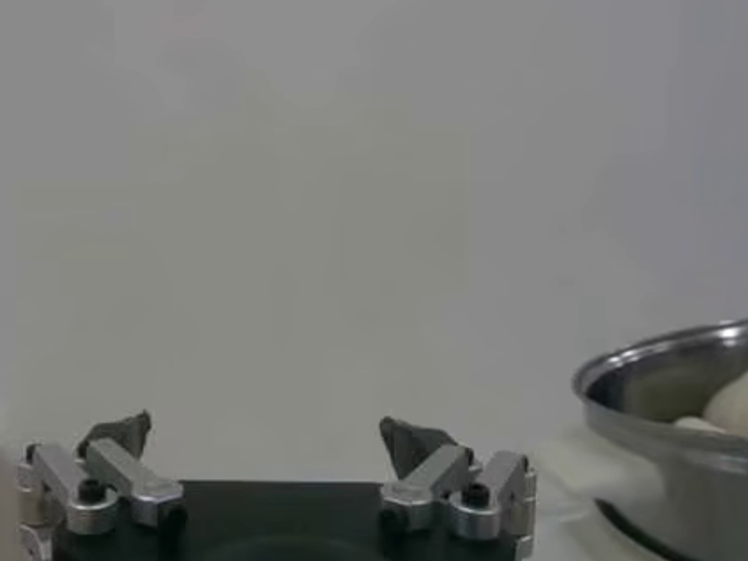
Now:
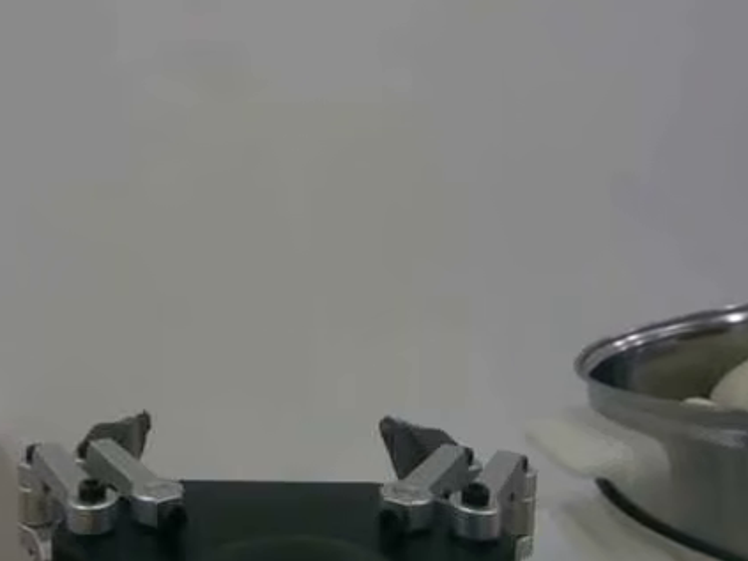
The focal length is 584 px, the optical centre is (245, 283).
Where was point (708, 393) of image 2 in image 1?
[701, 411]
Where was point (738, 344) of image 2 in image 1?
[732, 359]
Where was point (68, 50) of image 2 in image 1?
[69, 64]
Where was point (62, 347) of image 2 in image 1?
[65, 359]
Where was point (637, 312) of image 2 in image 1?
[634, 323]
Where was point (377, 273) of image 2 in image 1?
[376, 285]
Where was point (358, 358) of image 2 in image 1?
[358, 369]
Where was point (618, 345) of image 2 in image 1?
[613, 362]
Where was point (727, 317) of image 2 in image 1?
[721, 333]
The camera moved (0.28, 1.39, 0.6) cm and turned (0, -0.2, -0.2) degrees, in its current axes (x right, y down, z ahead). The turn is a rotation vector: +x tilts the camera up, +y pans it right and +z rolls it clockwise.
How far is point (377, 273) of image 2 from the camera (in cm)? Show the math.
In image 1: (376, 285)
Lens distortion: small
Corrected for the turn = (376, 285) rotated by (0, 0.2, 0.2) degrees = (378, 285)
Disparity in y = 285 − 273 = 12 px
Pixels from centre = 285 − 283 = 2 px
Depth = (focal length × move down − pixels from centre × move ahead) ÷ disparity = (584 × 1.39 − 2 × 0.6) ÷ 12 = (811.76 − 1.2) ÷ 12 = 810.56 ÷ 12 = 67.5 cm
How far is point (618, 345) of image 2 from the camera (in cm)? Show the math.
In image 1: (613, 362)
Lens distortion: small
Corrected for the turn = (613, 362) rotated by (0, 0.2, 0.2) degrees = (616, 363)
Disparity in y = 363 − 345 = 18 px
Pixels from centre = 363 − 283 = 80 px
Depth = (focal length × move down − pixels from centre × move ahead) ÷ disparity = (584 × 1.39 − 80 × 0.6) ÷ 18 = (811.76 − 48) ÷ 18 = 763.76 ÷ 18 = 42.4 cm
